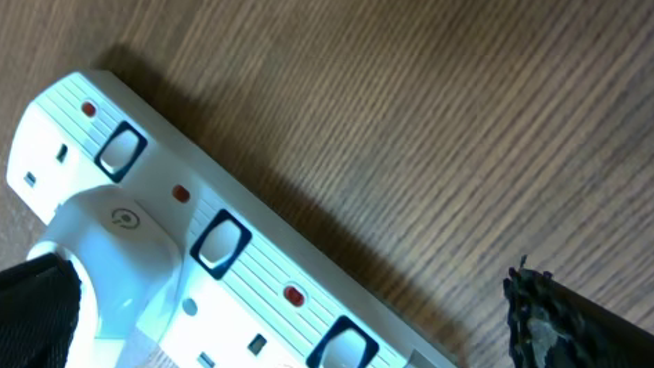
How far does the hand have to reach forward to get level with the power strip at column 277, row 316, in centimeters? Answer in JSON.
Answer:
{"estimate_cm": 3.8}
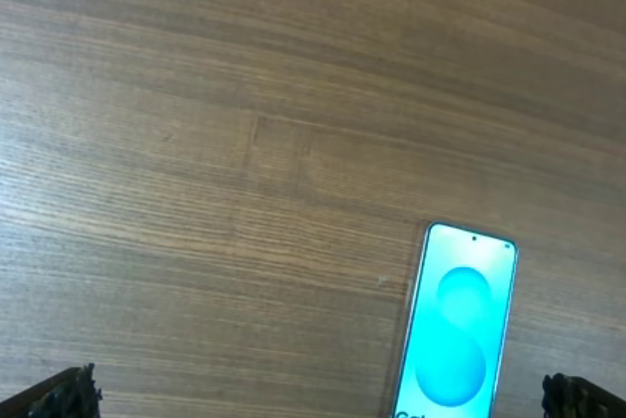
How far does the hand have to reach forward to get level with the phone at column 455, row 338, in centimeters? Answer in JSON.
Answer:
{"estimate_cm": 19.3}
